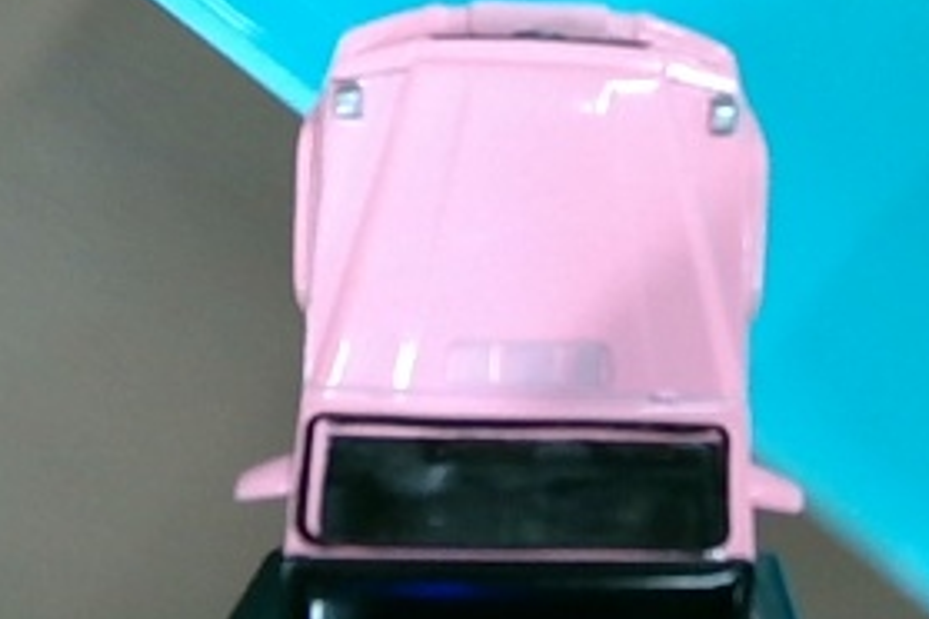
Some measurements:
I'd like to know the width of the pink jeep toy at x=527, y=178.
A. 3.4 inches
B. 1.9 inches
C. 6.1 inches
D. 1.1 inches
B. 1.9 inches
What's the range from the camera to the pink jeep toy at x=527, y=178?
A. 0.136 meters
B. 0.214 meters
A. 0.136 meters
